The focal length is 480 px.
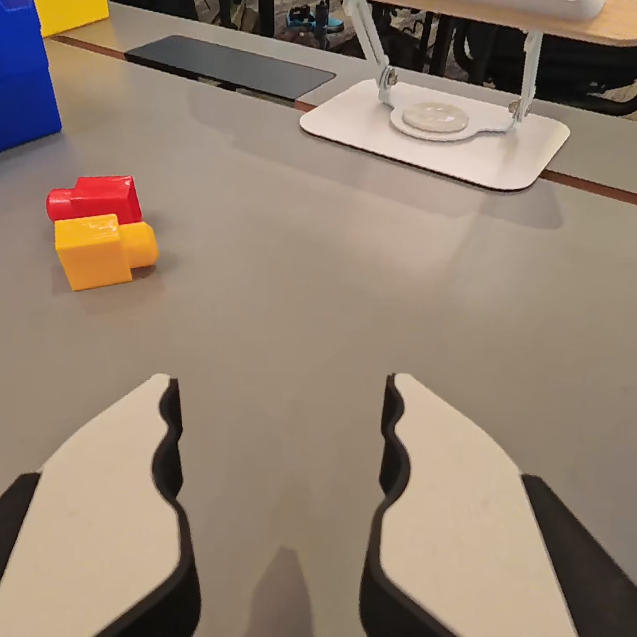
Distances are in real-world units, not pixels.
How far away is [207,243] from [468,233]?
19.2 cm

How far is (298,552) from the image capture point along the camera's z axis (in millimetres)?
184

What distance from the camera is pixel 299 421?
0.777 feet

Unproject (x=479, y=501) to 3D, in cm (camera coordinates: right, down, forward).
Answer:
(2.8, 3.3, 8.1)

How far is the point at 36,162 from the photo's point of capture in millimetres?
431

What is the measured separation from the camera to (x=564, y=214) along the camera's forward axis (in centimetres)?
40.6

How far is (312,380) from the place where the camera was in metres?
0.26

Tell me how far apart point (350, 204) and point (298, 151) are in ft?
0.32

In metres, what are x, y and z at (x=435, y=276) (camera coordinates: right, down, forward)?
(0.077, -0.024, 0.338)

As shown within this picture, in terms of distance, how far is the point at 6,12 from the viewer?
0.40 m

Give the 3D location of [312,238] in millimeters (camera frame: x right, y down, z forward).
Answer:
(-6, -53, 364)

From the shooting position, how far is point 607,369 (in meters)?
0.28

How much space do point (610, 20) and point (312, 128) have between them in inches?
9.51

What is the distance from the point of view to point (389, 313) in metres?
0.30

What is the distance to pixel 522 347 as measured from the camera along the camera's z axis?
29.0 cm
